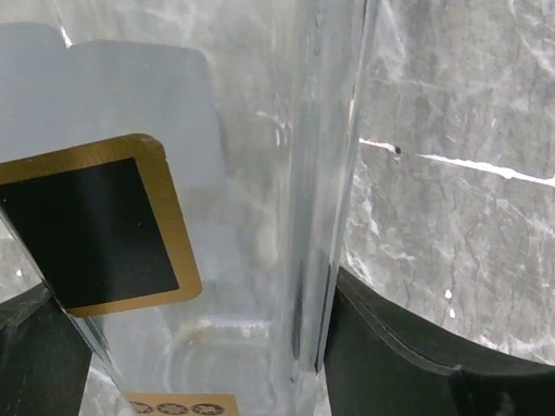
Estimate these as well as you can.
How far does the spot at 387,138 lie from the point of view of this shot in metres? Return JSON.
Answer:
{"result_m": 0.248}
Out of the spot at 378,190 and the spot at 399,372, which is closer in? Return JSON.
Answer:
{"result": "spot at 399,372"}
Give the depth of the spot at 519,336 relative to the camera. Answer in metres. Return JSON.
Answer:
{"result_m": 0.273}
